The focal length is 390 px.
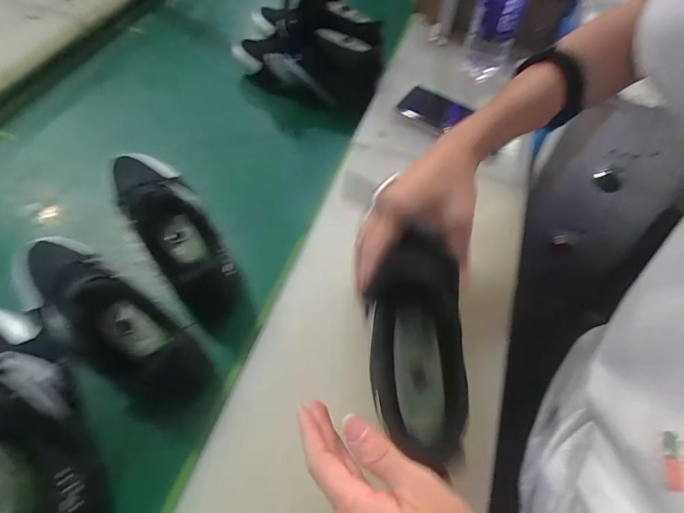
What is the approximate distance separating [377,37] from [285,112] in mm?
200

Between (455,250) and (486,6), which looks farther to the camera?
(486,6)

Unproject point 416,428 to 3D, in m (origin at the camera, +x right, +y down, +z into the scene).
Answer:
(0.048, 0.110, 0.246)

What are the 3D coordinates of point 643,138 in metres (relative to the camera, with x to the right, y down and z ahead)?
(0.358, -0.141, 0.458)

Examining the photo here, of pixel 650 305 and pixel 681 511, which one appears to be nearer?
pixel 681 511

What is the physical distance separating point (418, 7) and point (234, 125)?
424 mm

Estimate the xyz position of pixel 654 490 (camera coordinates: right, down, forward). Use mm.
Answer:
(205, 154, 254)

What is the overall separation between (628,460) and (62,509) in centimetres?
43.0

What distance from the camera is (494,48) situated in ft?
1.901

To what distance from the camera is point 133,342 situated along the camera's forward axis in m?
0.329

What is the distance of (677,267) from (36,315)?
1.937 feet

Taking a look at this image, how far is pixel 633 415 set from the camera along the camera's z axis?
288 millimetres

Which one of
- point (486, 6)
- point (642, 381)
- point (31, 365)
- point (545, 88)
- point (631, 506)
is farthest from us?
point (486, 6)

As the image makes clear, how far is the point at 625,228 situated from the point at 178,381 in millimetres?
603

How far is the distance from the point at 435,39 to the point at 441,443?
2.193 feet

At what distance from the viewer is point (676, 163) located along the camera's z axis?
0.467 m

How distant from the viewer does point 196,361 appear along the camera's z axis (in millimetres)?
410

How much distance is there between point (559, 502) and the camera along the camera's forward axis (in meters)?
0.345

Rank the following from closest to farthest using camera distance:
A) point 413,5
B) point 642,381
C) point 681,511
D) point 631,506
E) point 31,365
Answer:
point 681,511, point 631,506, point 642,381, point 31,365, point 413,5

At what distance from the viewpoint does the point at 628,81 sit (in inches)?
14.43

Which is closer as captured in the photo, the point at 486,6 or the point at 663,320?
the point at 663,320

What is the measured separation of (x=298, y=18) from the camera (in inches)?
25.35

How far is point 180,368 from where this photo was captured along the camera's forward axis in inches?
15.93
